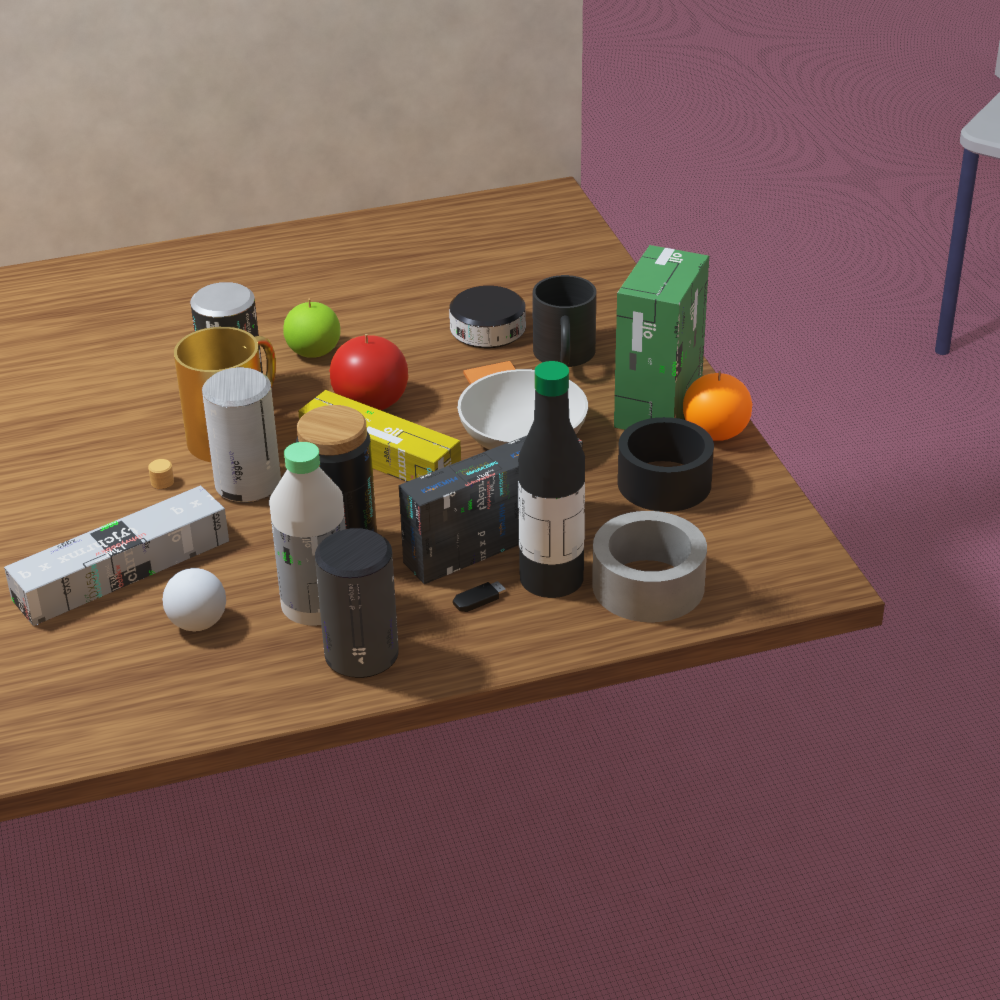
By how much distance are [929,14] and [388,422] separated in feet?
11.460

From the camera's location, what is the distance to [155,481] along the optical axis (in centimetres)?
187.5

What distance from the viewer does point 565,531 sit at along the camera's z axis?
1.693m

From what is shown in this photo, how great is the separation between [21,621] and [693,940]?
1.143 metres

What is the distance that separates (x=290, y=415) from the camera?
1.982 m

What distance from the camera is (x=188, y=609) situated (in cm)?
167.1

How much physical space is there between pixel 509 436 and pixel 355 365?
0.574 ft

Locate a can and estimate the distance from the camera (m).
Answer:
[357,602], 1.596 m

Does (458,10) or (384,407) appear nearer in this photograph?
(384,407)

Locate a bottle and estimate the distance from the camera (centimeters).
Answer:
(303, 529), 164.4 centimeters

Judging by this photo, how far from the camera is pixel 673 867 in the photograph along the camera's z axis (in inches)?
102.28

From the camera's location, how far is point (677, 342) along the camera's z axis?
186.3 centimetres

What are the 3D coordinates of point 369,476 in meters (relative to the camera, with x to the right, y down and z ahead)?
(-0.121, -0.022, 1.735)

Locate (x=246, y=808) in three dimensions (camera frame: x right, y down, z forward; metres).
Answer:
(-0.365, 0.444, 2.700)

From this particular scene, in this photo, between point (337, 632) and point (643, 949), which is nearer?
point (337, 632)

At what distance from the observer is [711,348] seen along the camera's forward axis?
3658mm

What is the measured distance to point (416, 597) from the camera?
68.52 inches

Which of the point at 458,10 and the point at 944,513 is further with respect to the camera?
the point at 944,513

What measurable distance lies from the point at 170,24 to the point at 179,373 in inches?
19.39
